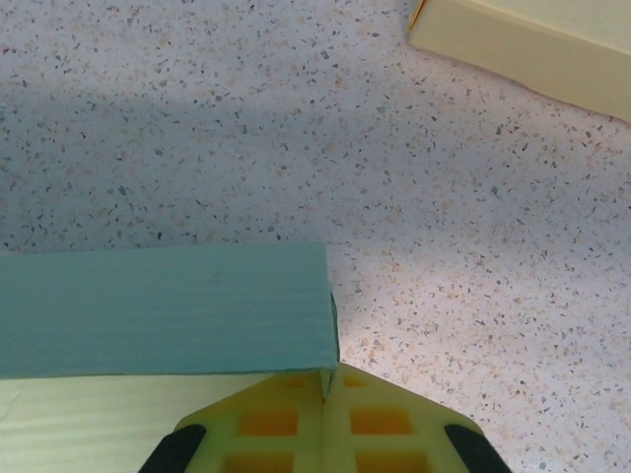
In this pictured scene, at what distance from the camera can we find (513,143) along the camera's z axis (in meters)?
0.199

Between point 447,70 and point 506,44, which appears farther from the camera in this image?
point 447,70

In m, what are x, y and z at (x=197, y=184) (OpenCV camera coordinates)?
(-0.060, -0.028, 0.194)

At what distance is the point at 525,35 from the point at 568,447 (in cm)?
20.2

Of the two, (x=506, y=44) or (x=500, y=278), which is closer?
(x=506, y=44)

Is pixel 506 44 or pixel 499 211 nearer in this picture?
pixel 506 44

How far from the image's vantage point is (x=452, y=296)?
0.197 metres

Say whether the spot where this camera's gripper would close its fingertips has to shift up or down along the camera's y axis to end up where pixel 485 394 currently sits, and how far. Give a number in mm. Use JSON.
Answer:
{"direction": "down", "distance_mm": 45}

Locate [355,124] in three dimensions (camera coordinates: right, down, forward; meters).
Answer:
(0.020, -0.059, 0.197)

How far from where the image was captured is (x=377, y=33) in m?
0.198

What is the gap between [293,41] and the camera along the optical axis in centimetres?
19.7

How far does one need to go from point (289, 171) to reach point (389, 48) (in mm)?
83

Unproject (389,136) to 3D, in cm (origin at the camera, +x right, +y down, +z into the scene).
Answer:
(3.7, -5.3, 19.8)

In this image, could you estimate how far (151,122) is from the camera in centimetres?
19.4

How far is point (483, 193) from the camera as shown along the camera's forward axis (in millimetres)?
198

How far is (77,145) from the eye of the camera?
19.3cm

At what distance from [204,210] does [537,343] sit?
0.184 metres

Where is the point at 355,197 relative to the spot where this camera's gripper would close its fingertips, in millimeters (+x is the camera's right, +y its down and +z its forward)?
(18, -56, 104)

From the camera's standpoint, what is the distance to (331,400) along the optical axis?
7.1cm

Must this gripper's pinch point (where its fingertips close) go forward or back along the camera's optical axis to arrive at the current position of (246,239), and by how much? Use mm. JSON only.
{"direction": "forward", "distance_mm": 102}

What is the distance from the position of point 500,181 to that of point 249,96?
13.6cm

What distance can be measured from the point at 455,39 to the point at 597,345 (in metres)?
0.171

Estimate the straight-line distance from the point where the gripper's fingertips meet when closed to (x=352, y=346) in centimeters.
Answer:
10.5

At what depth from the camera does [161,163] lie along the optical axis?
0.194 metres

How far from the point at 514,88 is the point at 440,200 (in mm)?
71
